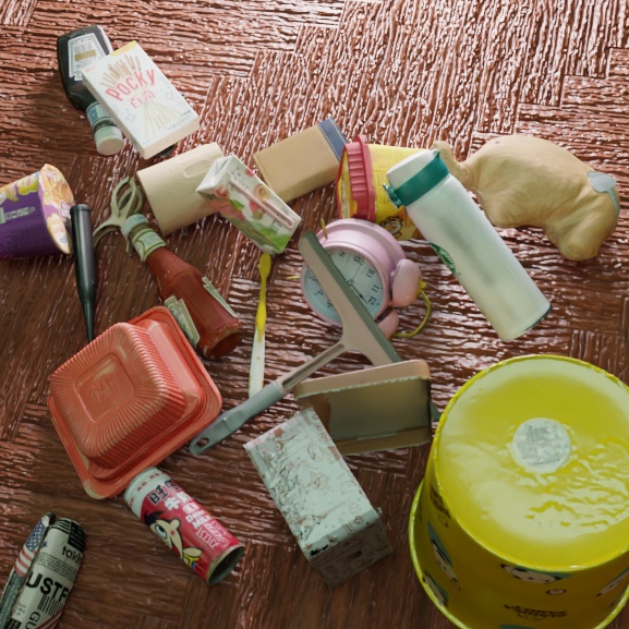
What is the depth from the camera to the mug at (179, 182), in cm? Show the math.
Edges: (141, 187), (223, 154)
Actual span parallel to the image plane ≈ 10.9 cm
Apparent span = √((223 − 141)² + (187 − 154)²) = 88 px
Focal length ≈ 1000 px
Distance from the camera = focal length × actual span ÷ apparent span = 1000 × 10.9 ÷ 88 = 123.9 cm
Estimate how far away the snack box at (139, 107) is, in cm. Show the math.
Edges: (108, 55), (176, 144)
Actual span parallel to the image plane ≈ 14.4 cm
Apparent span = √((176 − 108)² + (144 − 55)²) = 112 px
Distance from the camera = focal length × actual span ÷ apparent span = 1000 × 14.4 ÷ 112 = 128.6 cm
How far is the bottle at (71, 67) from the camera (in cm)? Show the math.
Edges: (84, 27), (103, 155)
Actual span parallel to the image plane ≈ 17.3 cm
Apparent span = √((103 − 84)² + (155 − 27)²) = 129 px
Distance from the camera = focal length × actual span ÷ apparent span = 1000 × 17.3 ÷ 129 = 134.1 cm
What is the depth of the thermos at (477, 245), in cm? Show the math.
Edges: (402, 160), (531, 328)
Actual span parallel to the image plane ≈ 22.9 cm
Apparent span = √((531 − 402)² + (328 − 160)²) = 212 px
Distance from the camera = focal length × actual span ÷ apparent span = 1000 × 22.9 ÷ 212 = 108.0 cm
